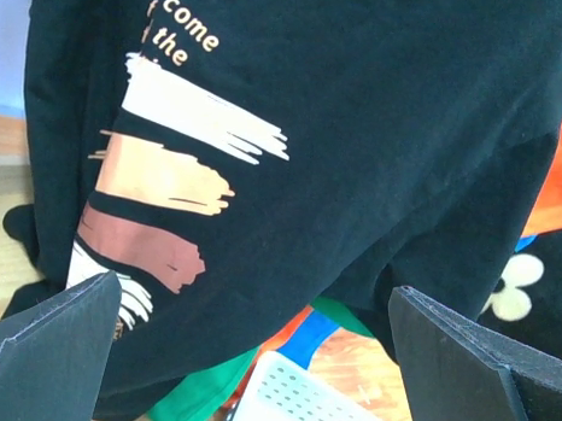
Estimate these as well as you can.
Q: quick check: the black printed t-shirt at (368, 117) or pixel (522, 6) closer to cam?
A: pixel (522, 6)
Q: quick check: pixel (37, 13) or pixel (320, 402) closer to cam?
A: pixel (37, 13)
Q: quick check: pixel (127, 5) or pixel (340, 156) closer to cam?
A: pixel (340, 156)
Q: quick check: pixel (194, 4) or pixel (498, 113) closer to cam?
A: pixel (498, 113)
